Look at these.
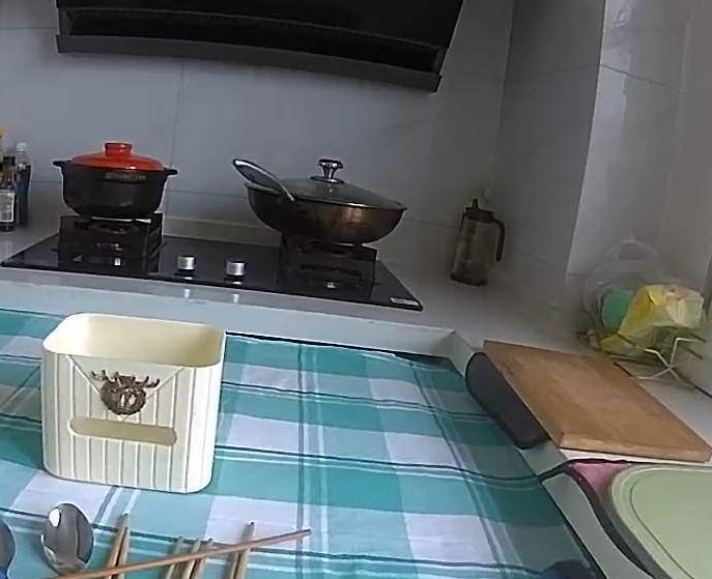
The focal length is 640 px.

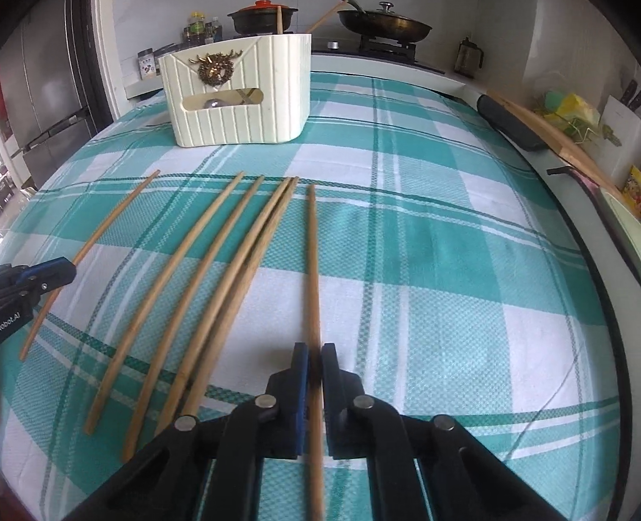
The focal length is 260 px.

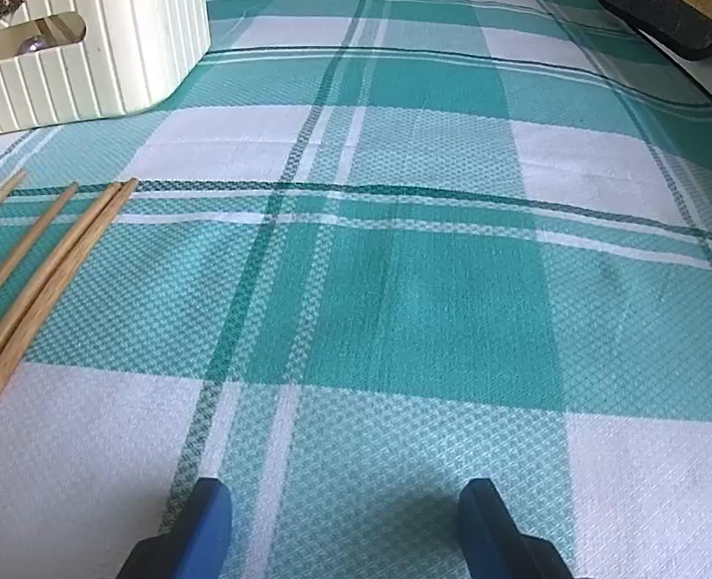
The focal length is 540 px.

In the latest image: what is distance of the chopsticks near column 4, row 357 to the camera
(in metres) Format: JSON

{"result_m": 0.145}

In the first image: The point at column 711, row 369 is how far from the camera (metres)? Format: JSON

{"result_m": 0.940}

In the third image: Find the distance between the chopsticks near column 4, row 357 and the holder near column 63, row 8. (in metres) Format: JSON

{"result_m": 0.186}

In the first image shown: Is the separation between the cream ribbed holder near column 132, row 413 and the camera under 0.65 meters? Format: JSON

{"result": true}

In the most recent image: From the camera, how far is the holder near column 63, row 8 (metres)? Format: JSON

{"result_m": 0.218}

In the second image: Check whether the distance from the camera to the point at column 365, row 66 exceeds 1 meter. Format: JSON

{"result": false}

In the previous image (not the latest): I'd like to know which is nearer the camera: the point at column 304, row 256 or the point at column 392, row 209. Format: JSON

{"result": "point at column 304, row 256"}

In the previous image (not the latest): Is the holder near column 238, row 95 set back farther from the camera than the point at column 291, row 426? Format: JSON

{"result": true}

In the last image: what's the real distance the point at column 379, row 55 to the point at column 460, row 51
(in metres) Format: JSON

{"result_m": 0.061}

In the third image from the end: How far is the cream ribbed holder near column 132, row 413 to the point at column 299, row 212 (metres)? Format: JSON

{"result_m": 0.691}

